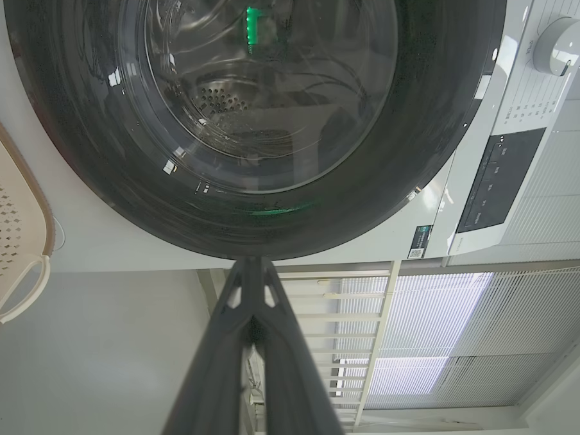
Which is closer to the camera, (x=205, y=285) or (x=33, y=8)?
(x=33, y=8)

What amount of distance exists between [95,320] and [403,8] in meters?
0.847

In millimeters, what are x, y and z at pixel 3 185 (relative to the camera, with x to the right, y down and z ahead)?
(-397, -46, 390)

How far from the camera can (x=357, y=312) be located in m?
2.047

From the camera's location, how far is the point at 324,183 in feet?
1.344

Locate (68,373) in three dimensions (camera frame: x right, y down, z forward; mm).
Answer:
(-477, 340, 601)

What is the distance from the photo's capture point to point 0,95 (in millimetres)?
341

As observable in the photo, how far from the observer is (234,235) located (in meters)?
0.427

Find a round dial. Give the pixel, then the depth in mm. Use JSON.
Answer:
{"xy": [561, 46], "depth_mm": 358}

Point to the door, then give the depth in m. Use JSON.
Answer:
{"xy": [419, 119], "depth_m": 0.363}

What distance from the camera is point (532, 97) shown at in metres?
0.398

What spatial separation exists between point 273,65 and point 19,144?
1.131 feet

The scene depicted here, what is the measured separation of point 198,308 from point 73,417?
1005mm

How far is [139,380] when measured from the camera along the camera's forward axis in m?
0.909

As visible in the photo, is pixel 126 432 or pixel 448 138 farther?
pixel 126 432

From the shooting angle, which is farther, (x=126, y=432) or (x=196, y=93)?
(x=126, y=432)

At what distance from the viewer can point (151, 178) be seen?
38.0 cm

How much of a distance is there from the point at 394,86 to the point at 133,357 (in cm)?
98.0

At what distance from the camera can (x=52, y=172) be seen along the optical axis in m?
0.402
